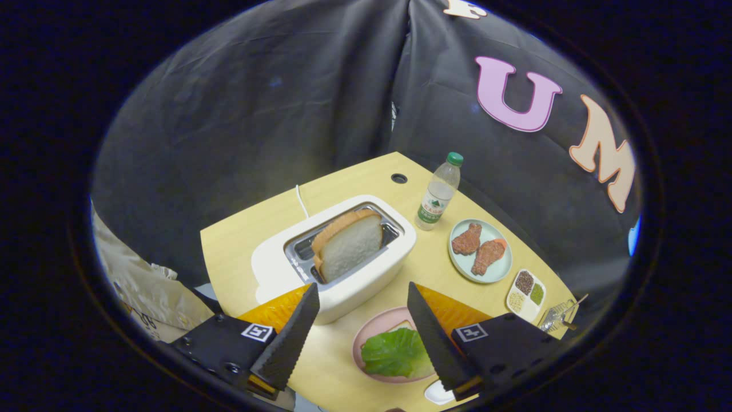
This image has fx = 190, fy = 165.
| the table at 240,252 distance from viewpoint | 35 cm |
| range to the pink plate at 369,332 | 26 cm |
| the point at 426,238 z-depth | 45 cm |
